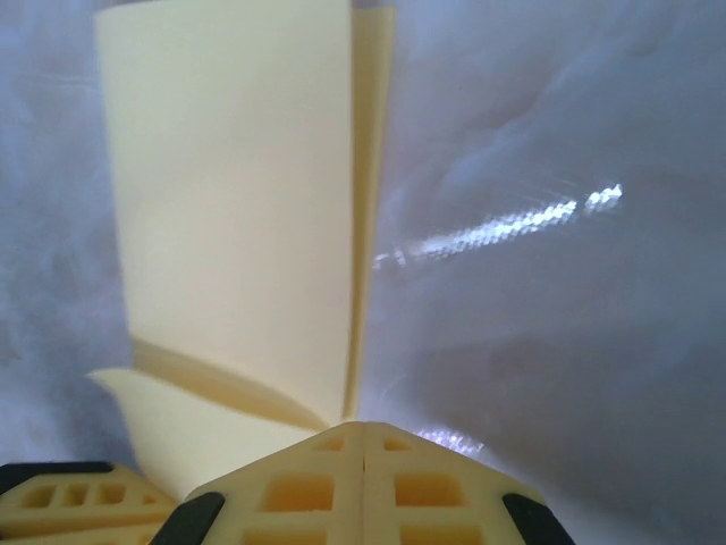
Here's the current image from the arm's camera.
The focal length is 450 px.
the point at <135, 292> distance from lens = 15.8 centimetres
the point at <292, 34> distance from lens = 9.8 centimetres
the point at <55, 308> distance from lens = 19.9 centimetres
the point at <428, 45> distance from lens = 8.3 centimetres
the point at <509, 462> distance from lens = 9.2 centimetres
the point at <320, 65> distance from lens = 9.6 centimetres
